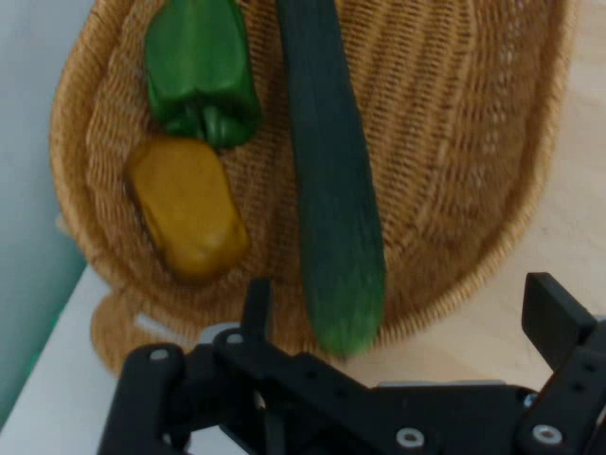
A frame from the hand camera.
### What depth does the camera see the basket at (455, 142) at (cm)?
35.8cm

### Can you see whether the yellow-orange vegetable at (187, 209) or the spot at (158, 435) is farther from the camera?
the yellow-orange vegetable at (187, 209)

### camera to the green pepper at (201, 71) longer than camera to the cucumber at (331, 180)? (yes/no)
yes

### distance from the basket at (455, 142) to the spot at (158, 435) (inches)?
11.7in

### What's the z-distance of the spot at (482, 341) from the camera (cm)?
32.5cm

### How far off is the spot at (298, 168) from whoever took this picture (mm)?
288mm

